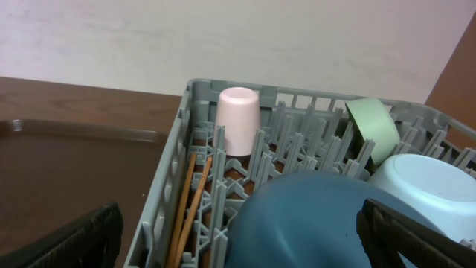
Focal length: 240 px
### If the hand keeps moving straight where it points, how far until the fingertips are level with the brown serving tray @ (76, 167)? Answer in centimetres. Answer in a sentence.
Depth-wise, along the approach, the brown serving tray @ (76, 167) lies in front of the fingers by 21.8 centimetres.

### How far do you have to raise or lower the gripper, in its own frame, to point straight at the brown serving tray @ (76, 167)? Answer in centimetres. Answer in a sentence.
The TCP, moving up or down in gripper coordinates to center on the brown serving tray @ (76, 167), needs to go 11.6 centimetres down.

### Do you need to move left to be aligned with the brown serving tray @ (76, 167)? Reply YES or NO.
YES

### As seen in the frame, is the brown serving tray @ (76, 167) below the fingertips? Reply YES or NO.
NO.

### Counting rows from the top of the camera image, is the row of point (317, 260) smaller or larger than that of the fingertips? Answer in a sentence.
The row number is larger for point (317, 260).

